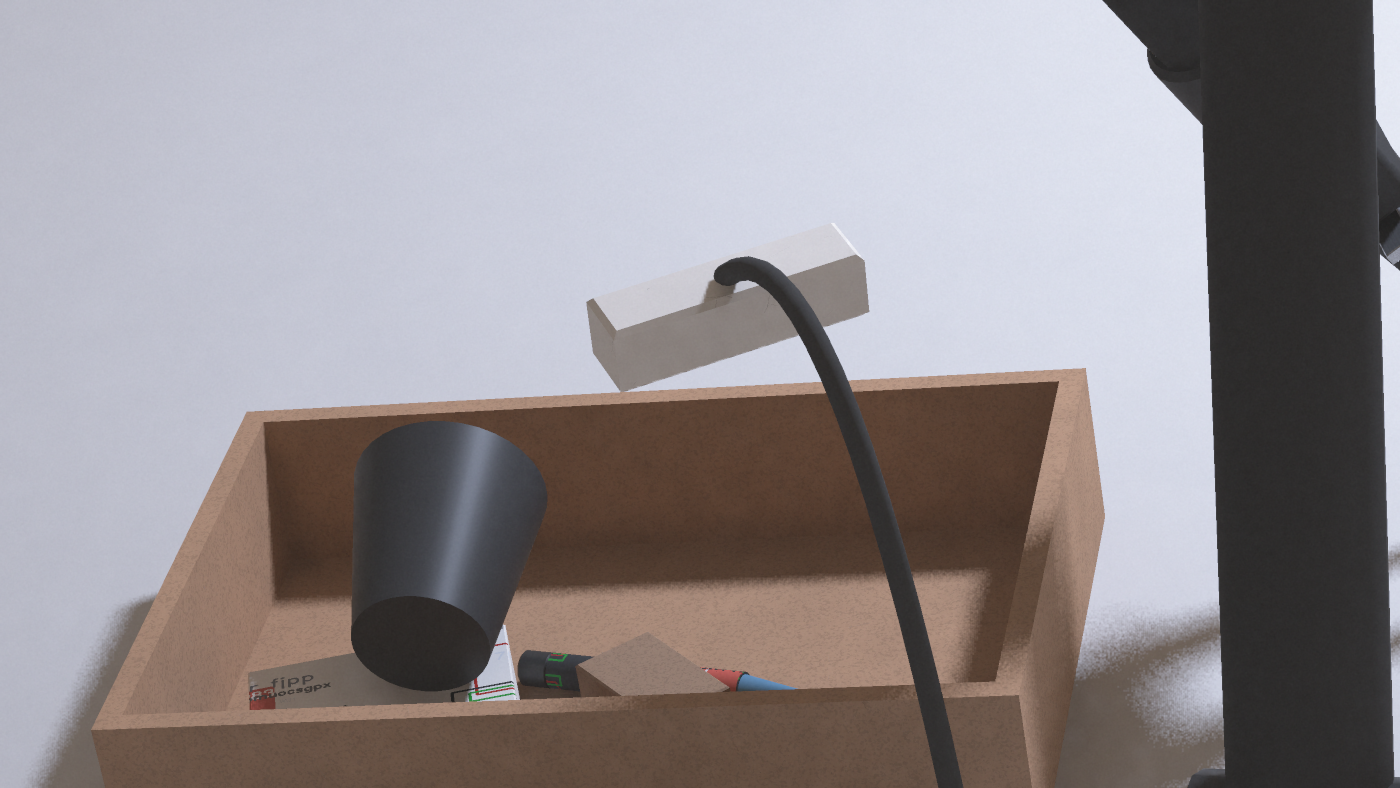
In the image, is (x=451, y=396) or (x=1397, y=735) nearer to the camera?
(x=1397, y=735)

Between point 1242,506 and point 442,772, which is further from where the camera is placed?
point 442,772

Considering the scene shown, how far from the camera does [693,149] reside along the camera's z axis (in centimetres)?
259.9

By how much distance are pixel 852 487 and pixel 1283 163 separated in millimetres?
549

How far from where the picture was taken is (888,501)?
1.575 meters

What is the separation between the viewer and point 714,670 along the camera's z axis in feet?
6.924

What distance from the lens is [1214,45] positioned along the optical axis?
1.697 meters

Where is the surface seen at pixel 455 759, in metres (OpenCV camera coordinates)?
(-0.098, 0.146, 2.011)

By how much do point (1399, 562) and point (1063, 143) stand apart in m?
0.462

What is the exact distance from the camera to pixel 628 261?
2.497 meters

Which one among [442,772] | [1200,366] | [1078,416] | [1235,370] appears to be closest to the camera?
[1235,370]

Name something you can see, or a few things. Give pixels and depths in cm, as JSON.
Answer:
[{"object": "cup", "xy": [438, 550], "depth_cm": 206.2}]

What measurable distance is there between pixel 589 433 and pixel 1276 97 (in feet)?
1.960

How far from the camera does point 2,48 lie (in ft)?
9.356

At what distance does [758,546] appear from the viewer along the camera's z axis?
2226mm

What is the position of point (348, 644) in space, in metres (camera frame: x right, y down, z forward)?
(-0.154, 0.110, 2.205)

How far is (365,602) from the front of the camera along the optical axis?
205.9 cm

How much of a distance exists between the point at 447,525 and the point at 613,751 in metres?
0.134
